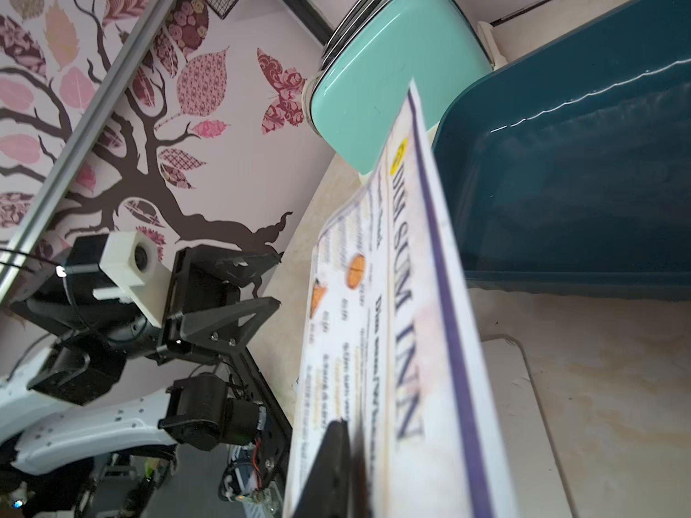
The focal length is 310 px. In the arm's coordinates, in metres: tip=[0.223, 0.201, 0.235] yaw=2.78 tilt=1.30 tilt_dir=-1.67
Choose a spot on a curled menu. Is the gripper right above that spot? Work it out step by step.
Curled menu: at (379, 254)
Going straight down, the gripper lands at: (578, 505)
Gap right in the image ~ 0.023 m, after correcting for the viewing angle (in raw pixels, the point is left of the landing spot)
Gap up in the image ~ 0.049 m
Image right, in the arm's axes = (cos(yaw), sin(yaw)) = (cos(2.78), sin(2.78)) = (-0.935, 0.354)
Image up, in the arm's axes = (-sin(yaw), cos(yaw)) = (-0.354, -0.935)
Move = gap right * image right + gap up * image up = 0.023 * (-0.935, 0.354) + 0.049 * (-0.354, -0.935) = (-0.039, -0.038) m
Goal = tip + move = (0.223, 0.201) + (-0.039, -0.038) = (0.184, 0.163) m
Length of the move = sqrt((-0.039)**2 + (-0.038)**2) = 0.054 m
Lined up (within 0.02 m)? 0.054 >= 0.02, so no
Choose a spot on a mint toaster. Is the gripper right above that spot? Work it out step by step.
Mint toaster: at (397, 40)
Going straight down, the gripper lands at: (578, 505)
Gap right in the image ~ 0.031 m, after correcting for the viewing angle (in raw pixels, the point is left of the landing spot)
Gap up in the image ~ 0.424 m
Image right, in the arm's axes = (cos(yaw), sin(yaw)) = (cos(2.78), sin(2.78)) = (-0.935, 0.354)
Image up, in the arm's axes = (-sin(yaw), cos(yaw)) = (-0.354, -0.935)
Move = gap right * image right + gap up * image up = 0.031 * (-0.935, 0.354) + 0.424 * (-0.354, -0.935) = (-0.179, -0.385) m
Goal = tip + move = (0.223, 0.201) + (-0.179, -0.385) = (0.044, -0.184) m
Length of the move = sqrt((-0.179)**2 + (-0.385)**2) = 0.425 m
Lined up (within 0.02 m)? 0.425 >= 0.02, so no
